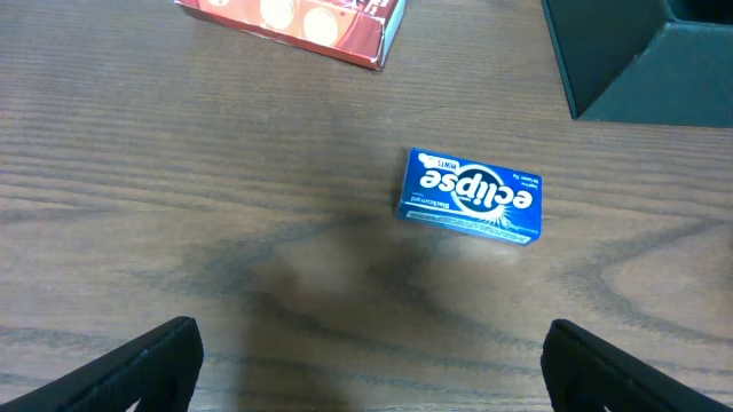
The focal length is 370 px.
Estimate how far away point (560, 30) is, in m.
0.27
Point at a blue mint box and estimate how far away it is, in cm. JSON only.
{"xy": [474, 198], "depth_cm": 19.8}
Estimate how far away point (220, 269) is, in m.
0.20
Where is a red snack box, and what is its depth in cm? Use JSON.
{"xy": [345, 29], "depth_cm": 22.7}
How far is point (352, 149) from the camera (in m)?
0.23
